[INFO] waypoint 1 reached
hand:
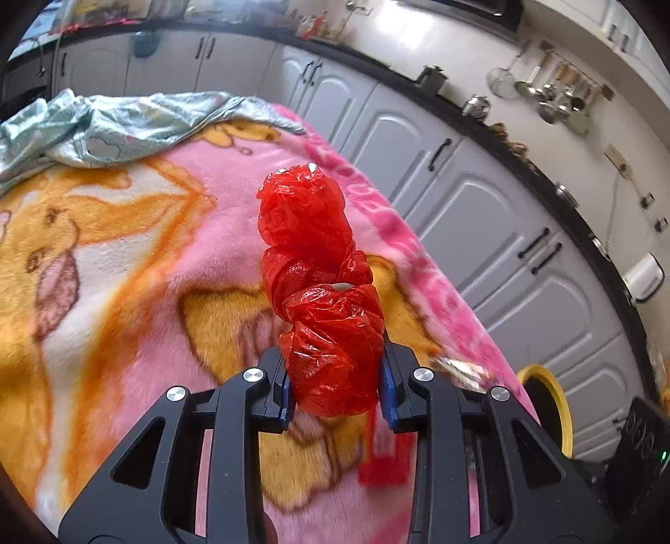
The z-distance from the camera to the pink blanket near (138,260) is 15.5cm.
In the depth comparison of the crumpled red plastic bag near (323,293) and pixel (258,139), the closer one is the crumpled red plastic bag near (323,293).
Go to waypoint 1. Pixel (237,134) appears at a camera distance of 33.4cm.
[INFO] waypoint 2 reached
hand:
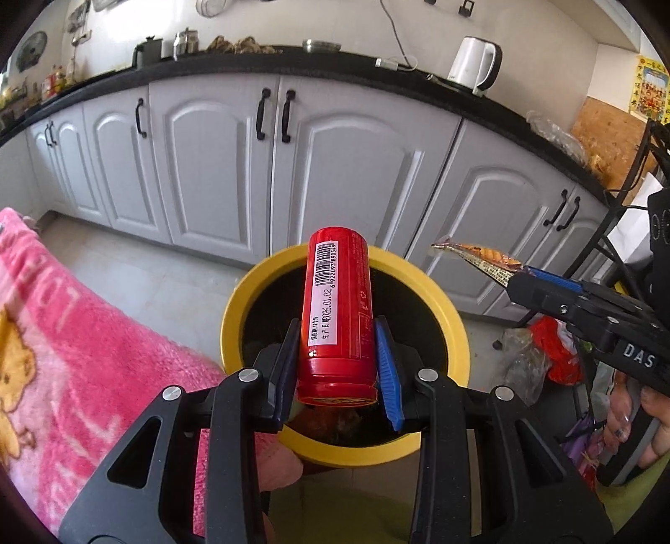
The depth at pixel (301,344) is 10.3cm.
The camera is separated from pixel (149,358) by 14.6cm.
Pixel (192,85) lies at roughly 43.5cm from the camera.
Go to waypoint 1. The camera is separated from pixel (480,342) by 25.6cm.
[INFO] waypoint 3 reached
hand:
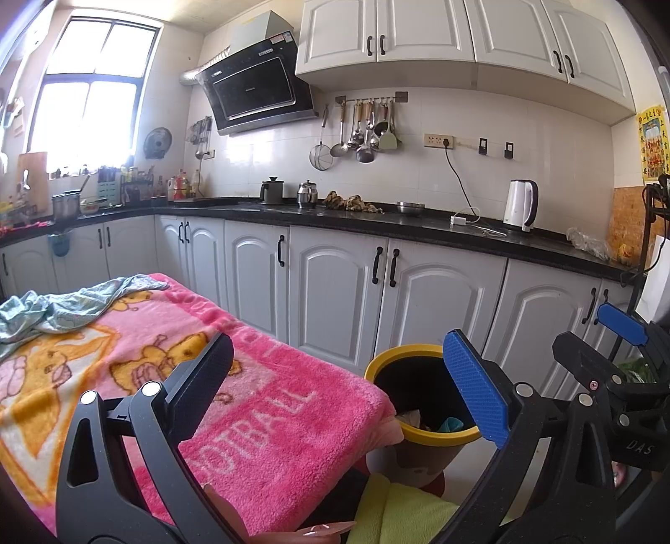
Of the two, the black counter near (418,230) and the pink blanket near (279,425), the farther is the black counter.
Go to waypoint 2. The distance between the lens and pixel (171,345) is 16.3cm.
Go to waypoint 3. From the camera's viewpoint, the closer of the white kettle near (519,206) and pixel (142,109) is the white kettle near (519,206).
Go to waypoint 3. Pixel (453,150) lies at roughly 113.1cm from the camera.
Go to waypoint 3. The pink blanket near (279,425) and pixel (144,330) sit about 35.2cm from each other.
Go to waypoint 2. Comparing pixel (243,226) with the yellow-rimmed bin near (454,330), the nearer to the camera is the yellow-rimmed bin near (454,330).
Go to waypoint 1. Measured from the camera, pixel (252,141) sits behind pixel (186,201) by 12.4cm.
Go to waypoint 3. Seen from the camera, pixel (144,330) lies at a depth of 40.3cm.
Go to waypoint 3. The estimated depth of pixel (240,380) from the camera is 33.4cm.
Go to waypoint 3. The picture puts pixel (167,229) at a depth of 144.8cm.
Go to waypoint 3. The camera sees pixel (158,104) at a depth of 162.7cm.
